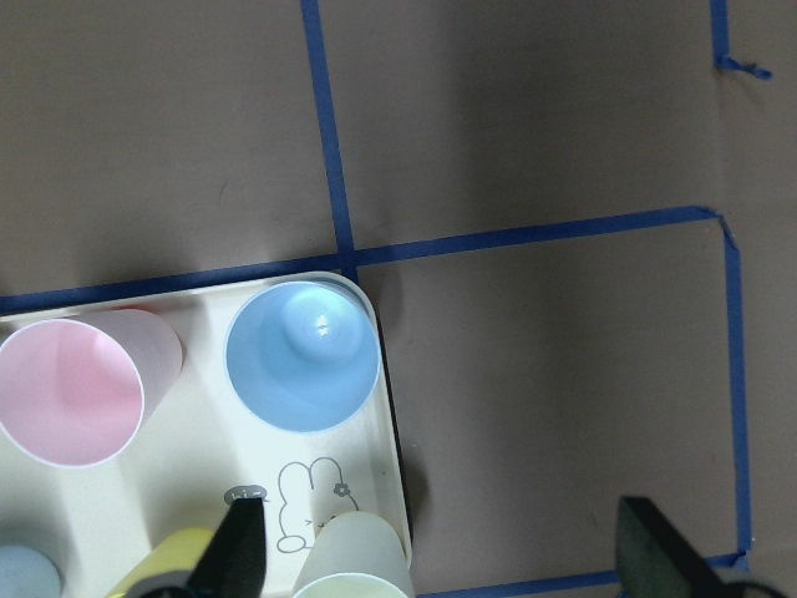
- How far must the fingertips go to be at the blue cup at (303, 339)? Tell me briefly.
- The Euclidean distance from the gripper fingertips to the blue cup at (303, 339) is 0.219m.
